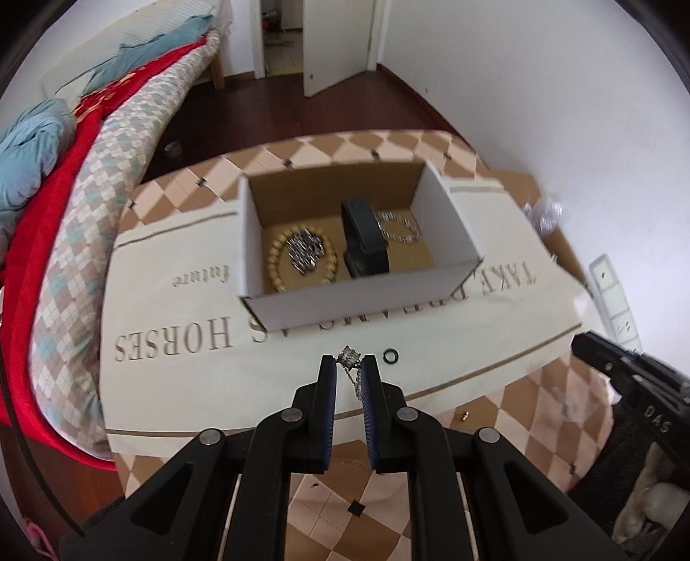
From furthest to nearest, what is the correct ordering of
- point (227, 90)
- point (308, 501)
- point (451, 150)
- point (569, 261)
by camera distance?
point (227, 90), point (569, 261), point (451, 150), point (308, 501)

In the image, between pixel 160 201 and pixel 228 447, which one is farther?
pixel 160 201

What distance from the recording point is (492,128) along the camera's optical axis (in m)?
0.86

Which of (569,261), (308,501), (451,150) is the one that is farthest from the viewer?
(569,261)

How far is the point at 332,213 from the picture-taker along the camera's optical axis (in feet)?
0.92

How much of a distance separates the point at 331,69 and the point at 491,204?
159.9 cm

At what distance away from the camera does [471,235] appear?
19.6 centimetres

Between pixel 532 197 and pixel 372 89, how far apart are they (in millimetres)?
1316

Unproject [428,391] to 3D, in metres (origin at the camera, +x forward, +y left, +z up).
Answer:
(0.205, -0.071, -0.094)

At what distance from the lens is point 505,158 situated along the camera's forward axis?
2.803 feet

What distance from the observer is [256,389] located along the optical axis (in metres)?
0.20

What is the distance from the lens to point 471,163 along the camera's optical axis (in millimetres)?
363

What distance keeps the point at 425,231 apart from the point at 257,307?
18.8 centimetres

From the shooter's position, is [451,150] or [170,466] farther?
[451,150]

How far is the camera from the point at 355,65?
4.866 feet

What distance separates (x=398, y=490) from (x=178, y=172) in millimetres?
466

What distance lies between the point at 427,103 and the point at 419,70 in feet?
0.82

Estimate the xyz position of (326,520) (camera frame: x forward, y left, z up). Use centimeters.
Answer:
(14.7, 1.5, -19.0)

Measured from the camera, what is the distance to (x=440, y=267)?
0.18 m

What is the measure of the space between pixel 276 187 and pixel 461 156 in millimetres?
308

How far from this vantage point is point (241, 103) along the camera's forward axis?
1.28 meters

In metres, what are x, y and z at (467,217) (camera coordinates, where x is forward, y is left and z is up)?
(0.303, -0.152, 0.080)

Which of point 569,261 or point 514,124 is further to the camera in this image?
point 514,124
